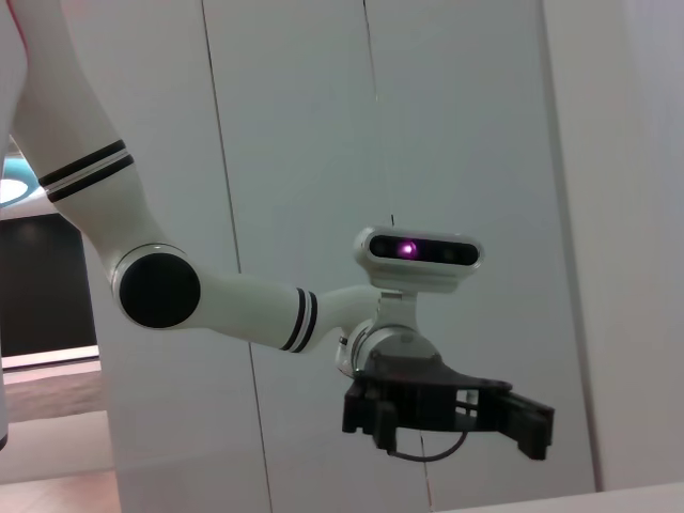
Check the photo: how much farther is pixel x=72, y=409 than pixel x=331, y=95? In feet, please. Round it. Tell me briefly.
7 feet farther.
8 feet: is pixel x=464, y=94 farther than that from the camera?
nope
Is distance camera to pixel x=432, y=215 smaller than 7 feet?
yep
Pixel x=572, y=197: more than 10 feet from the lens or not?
nope
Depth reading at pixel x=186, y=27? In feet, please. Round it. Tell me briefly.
Roughly 5 feet from the viewpoint.
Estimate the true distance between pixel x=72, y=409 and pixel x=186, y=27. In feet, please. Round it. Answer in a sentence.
I get 9 feet.
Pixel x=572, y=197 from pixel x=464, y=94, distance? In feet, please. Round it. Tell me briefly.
About 1 foot, straight-line.
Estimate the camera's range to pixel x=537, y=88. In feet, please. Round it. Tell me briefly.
5 feet from the camera.
